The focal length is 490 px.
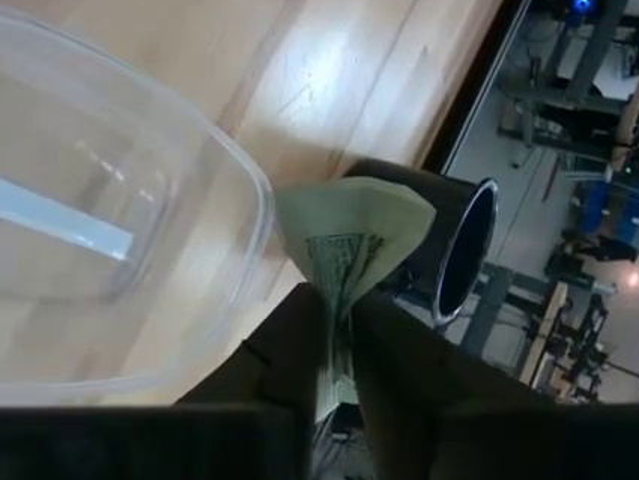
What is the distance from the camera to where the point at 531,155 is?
316.7 centimetres

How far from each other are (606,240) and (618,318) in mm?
529

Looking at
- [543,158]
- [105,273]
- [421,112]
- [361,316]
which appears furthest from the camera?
[543,158]

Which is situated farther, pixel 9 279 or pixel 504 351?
pixel 504 351

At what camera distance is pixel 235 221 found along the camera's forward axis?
26.1 centimetres

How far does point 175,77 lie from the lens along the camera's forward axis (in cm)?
19.8

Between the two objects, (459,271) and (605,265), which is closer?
(459,271)

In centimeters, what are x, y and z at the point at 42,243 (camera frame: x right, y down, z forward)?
(-10.2, 0.1, 17.6)

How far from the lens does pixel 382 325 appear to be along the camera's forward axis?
3.33 inches

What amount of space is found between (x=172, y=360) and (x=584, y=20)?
11.920 feet

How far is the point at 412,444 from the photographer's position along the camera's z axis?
7.0 cm

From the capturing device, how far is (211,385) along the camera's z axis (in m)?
0.06

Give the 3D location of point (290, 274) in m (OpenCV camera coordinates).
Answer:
(-0.019, 0.023, 0.326)

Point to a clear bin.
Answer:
[0, 197]

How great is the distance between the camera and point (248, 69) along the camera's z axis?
0.23m

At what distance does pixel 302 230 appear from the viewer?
10.7 centimetres

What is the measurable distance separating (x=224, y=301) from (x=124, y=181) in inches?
4.15

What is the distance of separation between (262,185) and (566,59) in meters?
3.87
